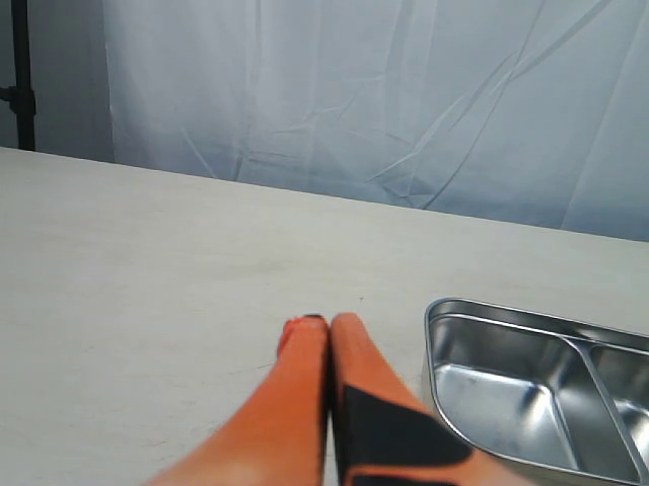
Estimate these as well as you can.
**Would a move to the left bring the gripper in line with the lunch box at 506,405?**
no

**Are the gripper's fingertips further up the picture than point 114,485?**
Yes.

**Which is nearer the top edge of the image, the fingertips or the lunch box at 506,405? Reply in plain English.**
The fingertips are nearer the top of the image than the lunch box at 506,405.

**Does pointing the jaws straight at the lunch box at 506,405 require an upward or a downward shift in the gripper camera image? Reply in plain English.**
Nudge it down.

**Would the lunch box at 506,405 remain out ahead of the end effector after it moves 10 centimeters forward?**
yes

